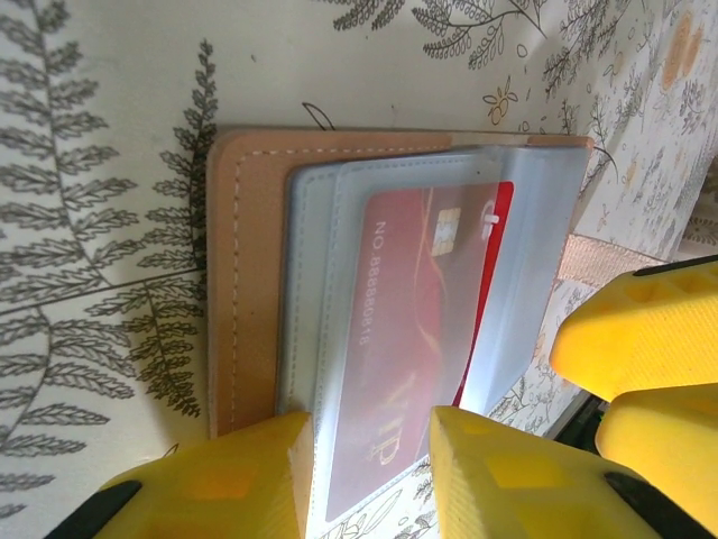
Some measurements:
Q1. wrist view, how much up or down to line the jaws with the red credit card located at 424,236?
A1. 3.6cm up

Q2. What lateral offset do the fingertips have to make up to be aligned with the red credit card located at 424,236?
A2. 1.2cm to the right

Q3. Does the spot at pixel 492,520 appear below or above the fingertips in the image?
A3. Below

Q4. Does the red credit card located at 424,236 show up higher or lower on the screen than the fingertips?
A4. Higher

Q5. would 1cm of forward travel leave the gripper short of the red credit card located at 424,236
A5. Yes

